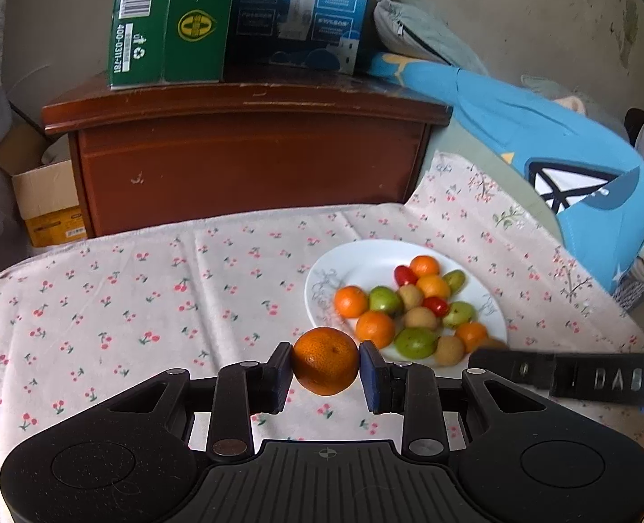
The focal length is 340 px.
Give the depth of point (x=346, y=201) relative to the camera. In cm, please.
Answer: 45.5 cm.
Distance between point (x=229, y=499) and point (x=549, y=96) please
In cm, please.
Answer: Roughly 118.0 cm.
Report the depth value at point (x=201, y=308). In cm, please.
Answer: Approximately 28.3 cm.
